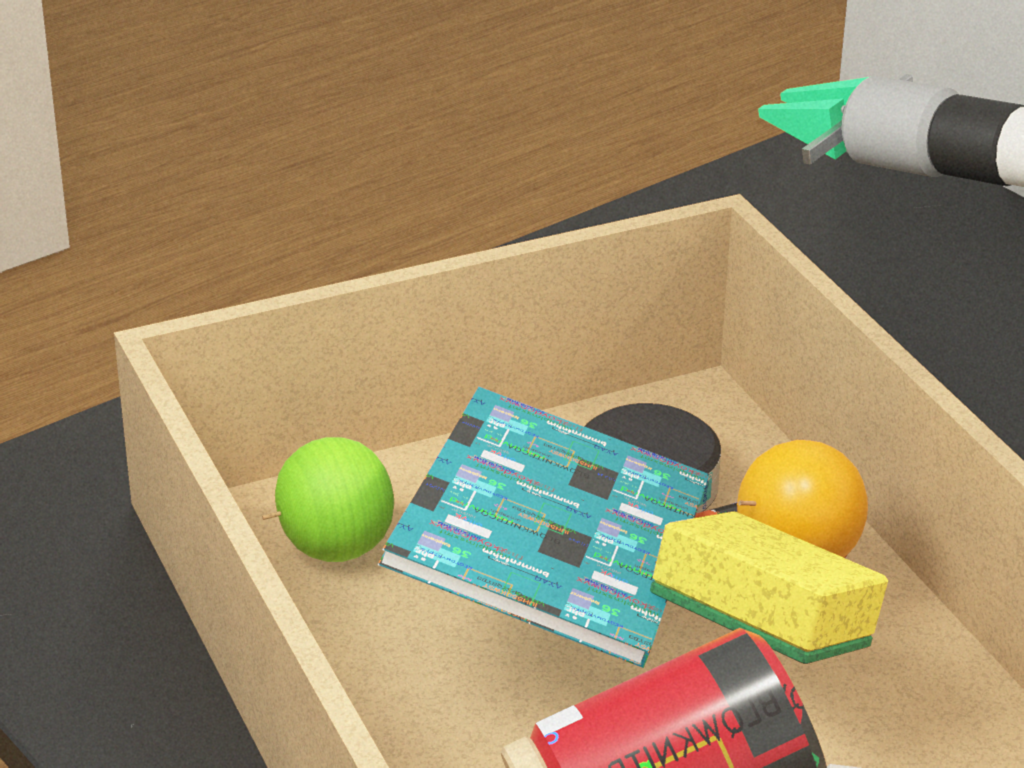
Between the book at <546, 524> and point <243, 186>, the one that comes first in depth is the book at <546, 524>.
The segment joining the book at <546, 524> and point <446, 244> has a length of 1.7 m.
Seen from the camera, the sponge at <769, 586> lies at a depth of 1.1 m.
Comparing point <446, 244> with point <184, 546>, the nearer to the camera is point <184, 546>.
